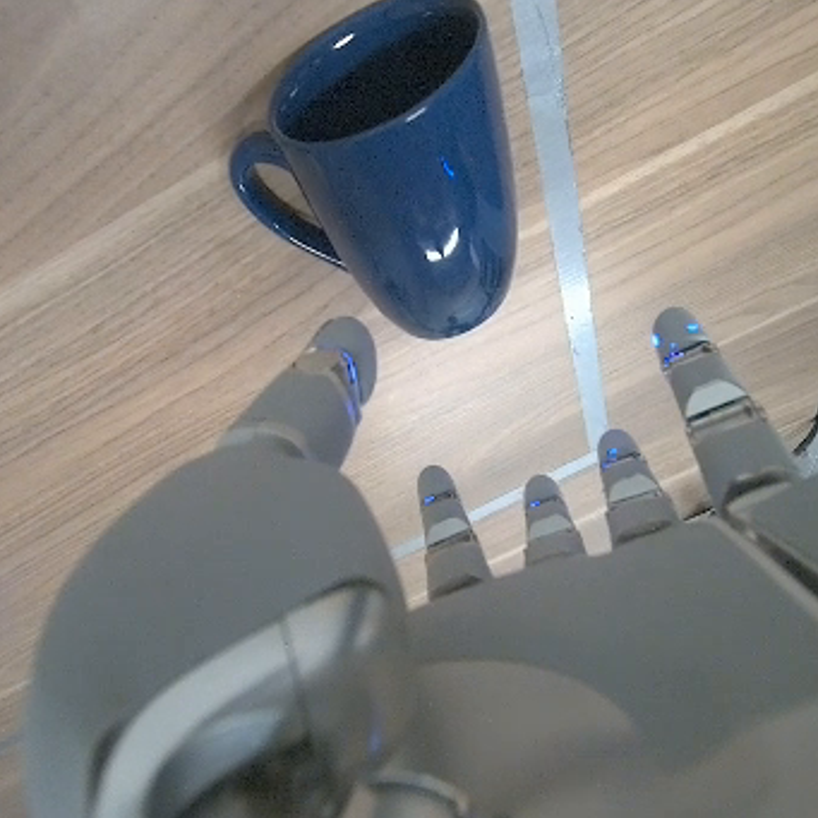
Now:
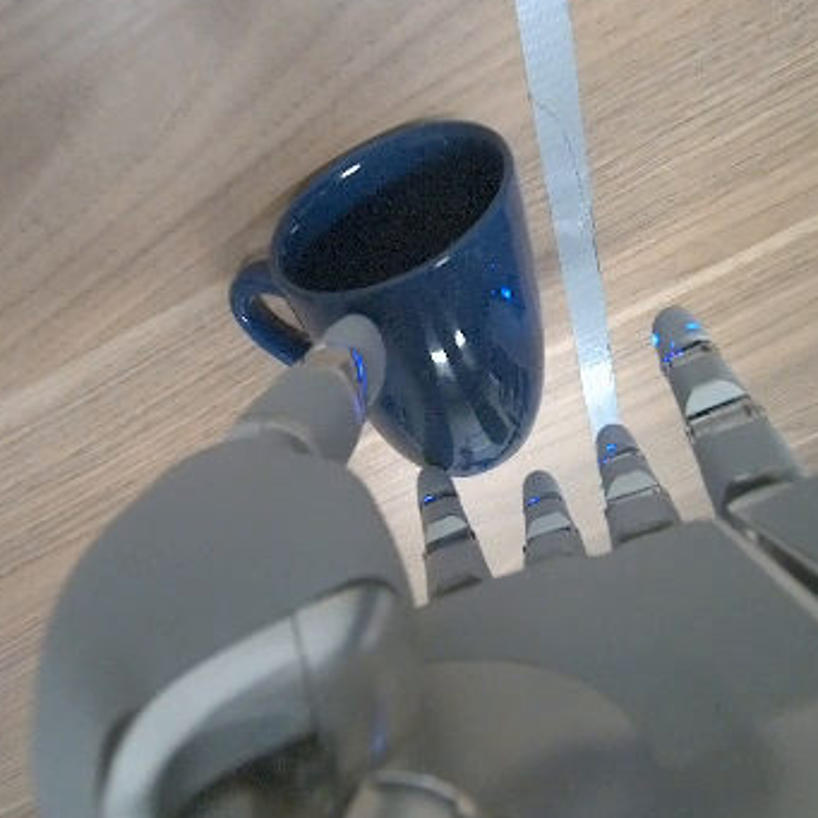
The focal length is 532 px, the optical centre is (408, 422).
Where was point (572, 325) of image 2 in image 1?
[546, 208]
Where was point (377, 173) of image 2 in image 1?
[366, 44]
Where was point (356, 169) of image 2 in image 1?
[347, 39]
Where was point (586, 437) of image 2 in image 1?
[561, 322]
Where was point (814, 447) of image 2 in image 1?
[769, 332]
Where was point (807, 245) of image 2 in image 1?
[766, 126]
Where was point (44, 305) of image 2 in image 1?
[58, 181]
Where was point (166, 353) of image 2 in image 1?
[172, 230]
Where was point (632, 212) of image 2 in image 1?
[602, 90]
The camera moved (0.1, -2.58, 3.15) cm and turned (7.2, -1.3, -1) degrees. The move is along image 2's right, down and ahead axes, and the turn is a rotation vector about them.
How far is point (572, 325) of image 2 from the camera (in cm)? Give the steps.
Same point in image 1: (546, 208)
Lens distortion: small, but non-square pixels can throw off triangulation
Depth: about 27.8 cm
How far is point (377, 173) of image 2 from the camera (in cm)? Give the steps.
Same point in image 1: (366, 44)
Lens distortion: small, but non-square pixels can throw off triangulation
Depth: about 18.2 cm
